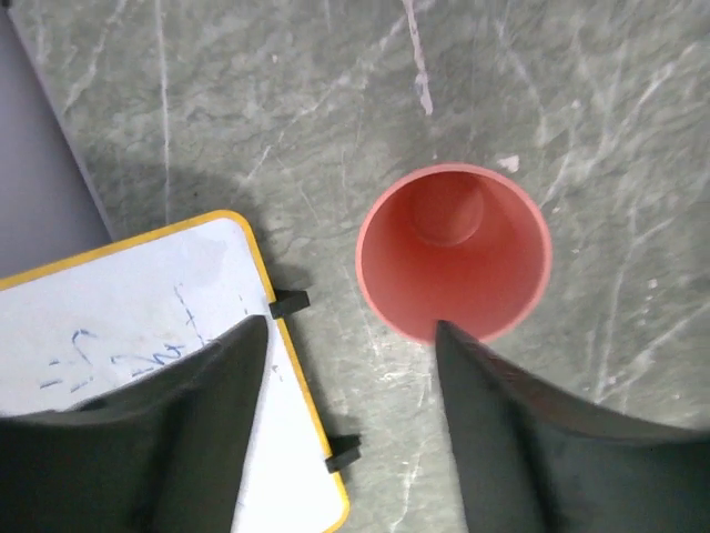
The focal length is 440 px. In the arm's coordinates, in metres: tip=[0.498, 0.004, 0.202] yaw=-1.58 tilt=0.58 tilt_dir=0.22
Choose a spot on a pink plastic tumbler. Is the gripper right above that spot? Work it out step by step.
Pink plastic tumbler: pixel (453, 252)
Going straight down, the gripper lands at: (383, 256)
Offset right in the image ≈ 0.041 m
Offset up in the image ≈ -0.022 m
Image right, in the arm's axes = (cos(yaw), sin(yaw)) = (cos(-1.58), sin(-1.58)) = (-0.009, -1.000)
Image up, in the arm's axes = (-sin(yaw), cos(yaw)) = (1.000, -0.009)
Move = offset right * image right + offset up * image up = 0.041 * (-0.009, -1.000) + (-0.022) * (1.000, -0.009) = (-0.022, -0.041) m
Target = tip + move = (0.498, 0.004) + (-0.022, -0.041) = (0.476, -0.037) m
Length of the move = sqrt((-0.022)^2 + (-0.041)^2) = 0.047 m
Lined up (within 0.02 m)? 0.047 >= 0.02, so no
